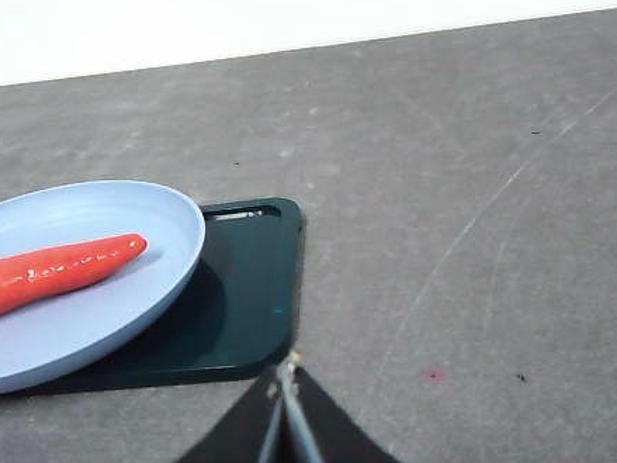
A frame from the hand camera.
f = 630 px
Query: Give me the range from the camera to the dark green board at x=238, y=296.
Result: 0.348 m.
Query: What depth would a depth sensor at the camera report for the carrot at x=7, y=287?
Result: 0.336 m.
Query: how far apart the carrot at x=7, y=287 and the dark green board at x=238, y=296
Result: 0.124 m.
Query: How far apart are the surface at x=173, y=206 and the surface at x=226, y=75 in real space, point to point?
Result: 0.343 m.
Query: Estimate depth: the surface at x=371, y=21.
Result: 0.728 m.
